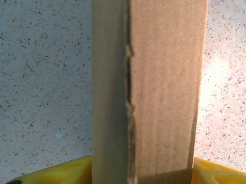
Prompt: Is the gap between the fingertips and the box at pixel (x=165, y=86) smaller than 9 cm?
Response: yes

